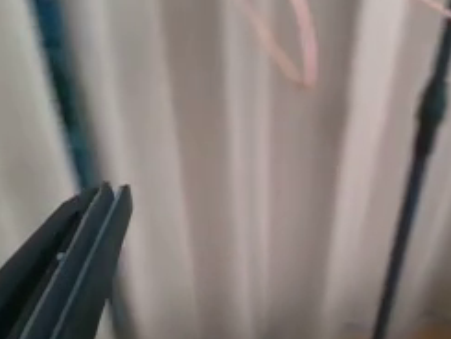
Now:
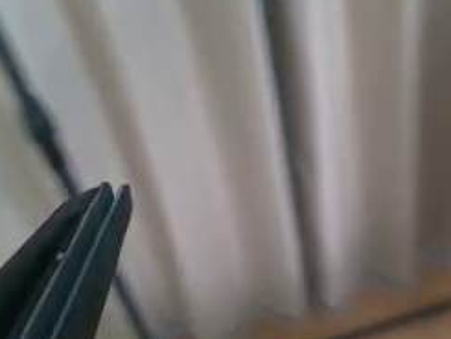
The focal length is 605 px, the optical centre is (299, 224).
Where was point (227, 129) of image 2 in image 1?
[21, 203]
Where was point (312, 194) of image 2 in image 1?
[125, 283]
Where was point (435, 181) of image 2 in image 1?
[283, 276]
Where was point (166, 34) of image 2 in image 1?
out of view
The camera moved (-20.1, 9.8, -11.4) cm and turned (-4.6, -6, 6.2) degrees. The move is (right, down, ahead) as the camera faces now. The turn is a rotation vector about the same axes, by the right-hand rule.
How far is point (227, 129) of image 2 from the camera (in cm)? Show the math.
Match in image 1: (21, 203)
Lens distortion: small
Corrected for the turn = (21, 203) rotated by (4.6, 6, -6.2) degrees = (90, 182)
Disparity in x = 90 - 227 = -137 px
Pixels from centre = 90 - 299 = -209 px
Depth = (focal length · move right - pixels from centre · move ahead) / disparity = (605 · (-20.1) - (-209) · (-11.4)) / (-137) = (-12160.5 - 2382.6) / (-137) = -14543.1 / (-137) = 106.2 cm
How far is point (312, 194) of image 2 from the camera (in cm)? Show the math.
Match in image 1: (125, 283)
Lens distortion: small
Corrected for the turn = (125, 283) rotated by (4.6, 6, -6.2) degrees = (197, 248)
Disparity in x = 197 - 312 = -115 px
Pixels from centre = 197 - 299 = -102 px
Depth = (focal length · move right - pixels from centre · move ahead) / disparity = (605 · (-20.1) - (-102) · (-11.4)) / (-115) = (-12160.5 - 1162.8) / (-115) = -13323.3 / (-115) = 115.9 cm
